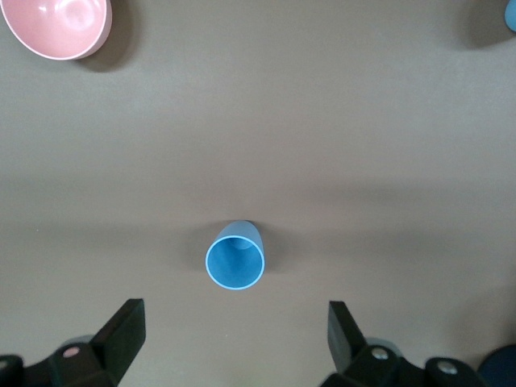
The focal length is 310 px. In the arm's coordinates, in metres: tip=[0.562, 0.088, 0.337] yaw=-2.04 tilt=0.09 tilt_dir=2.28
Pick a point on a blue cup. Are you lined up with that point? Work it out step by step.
Blue cup: pixel (235, 258)
Spot straight below the gripper: (258, 189)
Error right in the picture ≈ -0.036 m
Error up in the picture ≈ -0.104 m
Picture right, in the arm's axes = (cos(yaw), sin(yaw)) = (cos(-2.04), sin(-2.04)) = (-0.452, -0.892)
Picture up, in the arm's axes = (-sin(yaw), cos(yaw)) = (0.892, -0.452)
Move = error right * picture right + error up * picture up = -0.036 * (-0.452, -0.892) + (-0.104) * (0.892, -0.452) = (-0.076, 0.079) m
Goal = tip + move = (0.562, 0.088) + (-0.076, 0.079) = (0.486, 0.167) m
Distance to move = sqrt((-0.076)^2 + 0.079^2) = 0.110 m
Lined up (within 0.02 m)? 0.110 >= 0.02, so no
